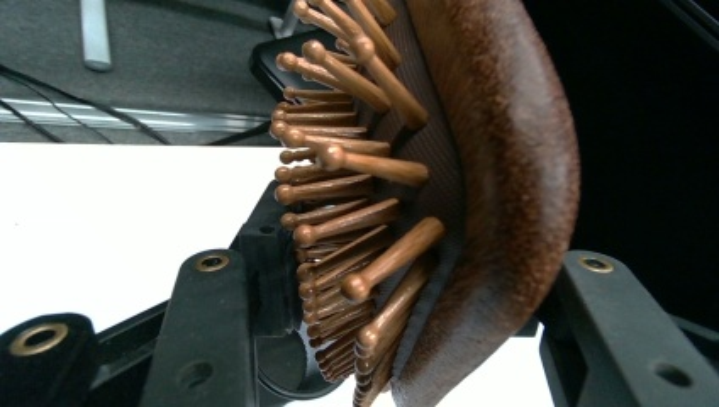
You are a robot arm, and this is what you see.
Please report the distance between the lens and point column 189, row 21. (Unit: cm) No need to be exact. Leave out the unit.
151

Let me know the depth of point column 111, row 319. (Unit: cm) No need to be exact. Leave out the unit.
29

Q: distance between point column 631, row 282 and point column 111, row 319 (cm)? No need to be exact. Leave out the unit.
34

Is it point column 512, row 350 or point column 631, row 282 that's closer to the camera?
point column 631, row 282

Checking: how far is point column 224, row 224 from my camera right now (cm)? No need to be exact. Leave out the unit.
39

Between point column 216, row 148 and point column 189, row 21, how far is it (cm)? No need to be exact. Leave out the unit.
136

